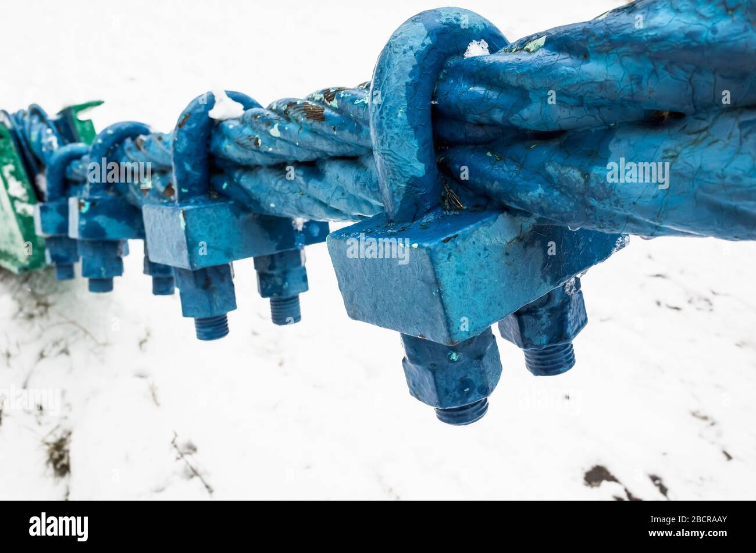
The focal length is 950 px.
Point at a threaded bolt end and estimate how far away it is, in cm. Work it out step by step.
Position in the image: (551, 360)
Opposite edges: (524, 364), (574, 356)
Size in the image = sqrt((574 - 524)^2 + (364 - 356)^2) = 51 px
Real size: about 2.2 cm
Depth = focal length * real size / size in the image = 950 * 2.2 / 51 = 41.0 cm
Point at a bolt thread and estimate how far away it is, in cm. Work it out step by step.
Position in the image: (463, 413)
Opposite edges: (438, 418), (488, 407)
Size in the image = sqrt((488 - 438)^2 + (418 - 407)^2) = 51 px
Real size: about 2.0 cm
Depth = focal length * real size / size in the image = 950 * 2.0 / 51 = 37.3 cm
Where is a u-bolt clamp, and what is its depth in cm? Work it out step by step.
Position in the image: (445, 235)
Opposite edges: (412, 17), (469, 422)
Size in the image = sqrt((469 - 412)^2 + (422 - 17)^2) = 409 px
Real size: about 14.2 cm
Depth = focal length * real size / size in the image = 950 * 14.2 / 409 = 33.0 cm
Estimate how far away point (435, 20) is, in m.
0.328
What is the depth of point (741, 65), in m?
0.263
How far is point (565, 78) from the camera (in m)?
0.294
